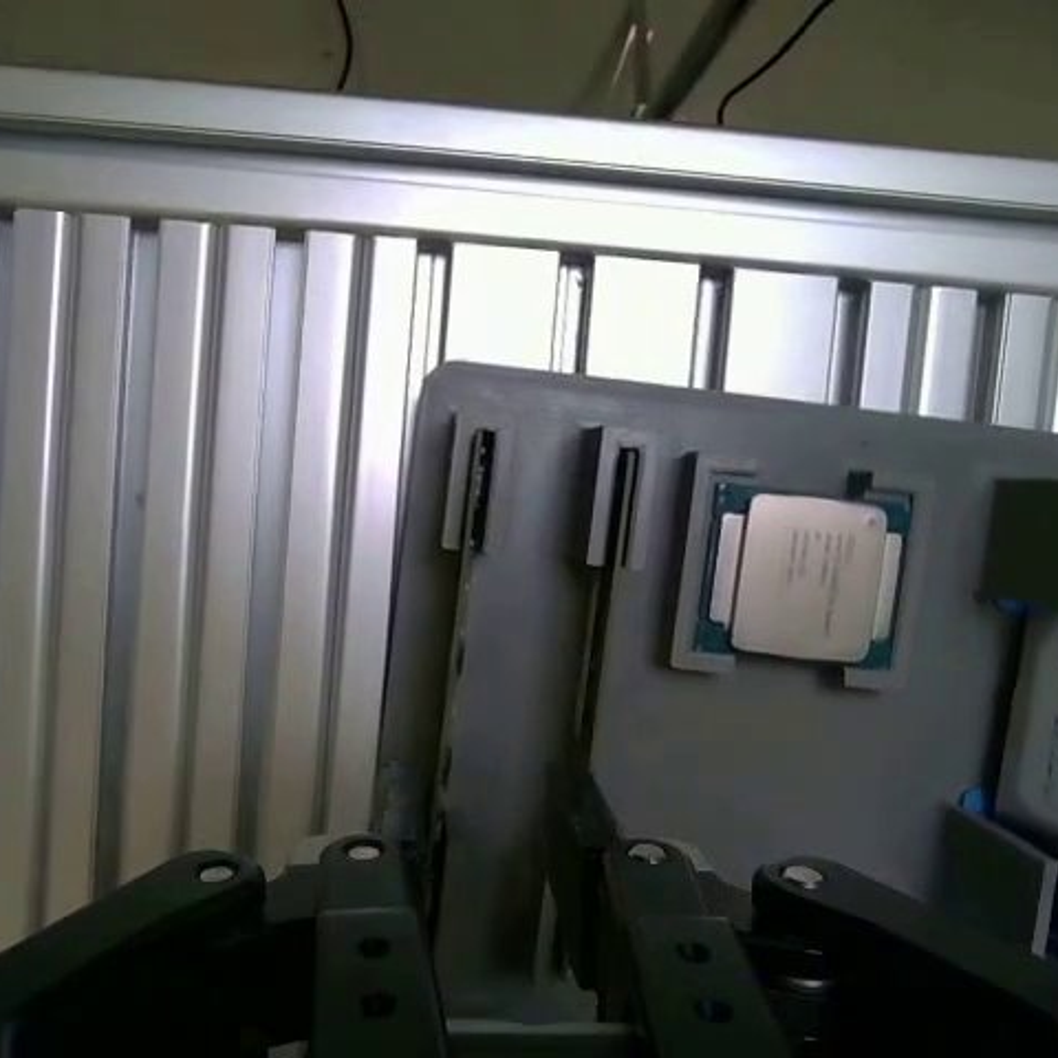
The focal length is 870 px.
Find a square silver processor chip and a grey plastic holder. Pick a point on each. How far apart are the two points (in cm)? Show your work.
Square silver processor chip: pixel (810, 556), depth ≈ 22.6 cm
Grey plastic holder: pixel (761, 761), depth ≈ 24.2 cm
Offset across the image ≈ 5.8 cm
Depth offset = 24.2 − 22.6 = 1.6 cm
Total distance = √(offset across the image² + depth offset²) = √(5.8² + 1.6²) = 6.0 cm
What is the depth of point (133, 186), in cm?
23.8
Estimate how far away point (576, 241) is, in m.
0.241
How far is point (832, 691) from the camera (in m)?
0.241
